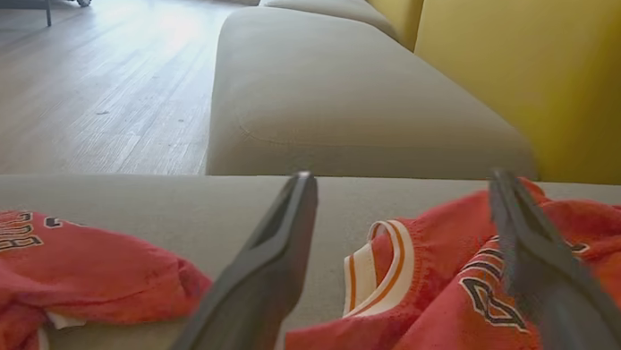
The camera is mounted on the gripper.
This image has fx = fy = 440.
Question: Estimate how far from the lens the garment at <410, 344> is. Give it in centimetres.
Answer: ~25.3 cm.

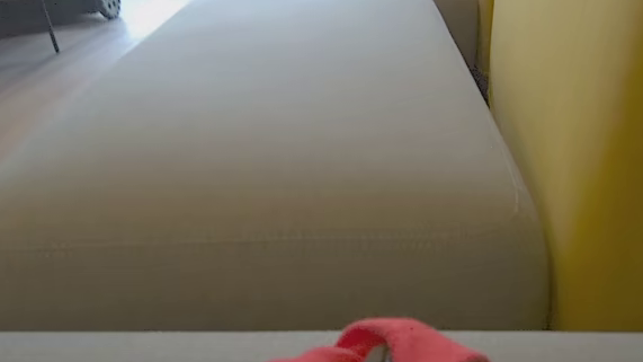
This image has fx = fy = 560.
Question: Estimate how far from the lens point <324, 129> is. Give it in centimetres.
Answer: ~63.3 cm.

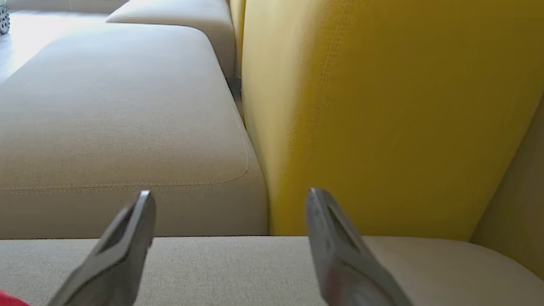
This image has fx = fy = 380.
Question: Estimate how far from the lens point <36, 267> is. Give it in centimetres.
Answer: ~34.0 cm.

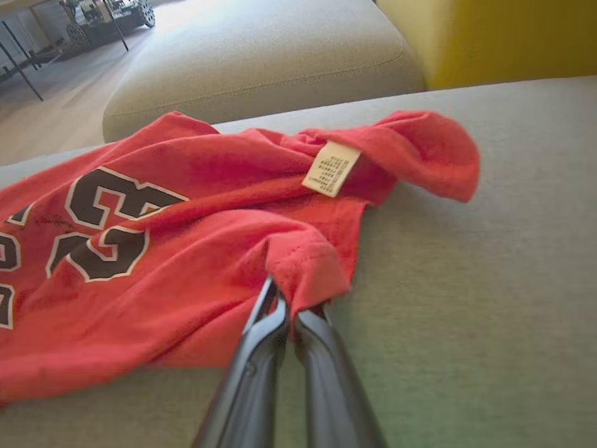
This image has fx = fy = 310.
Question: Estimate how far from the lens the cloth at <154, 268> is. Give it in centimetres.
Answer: ~14.3 cm.

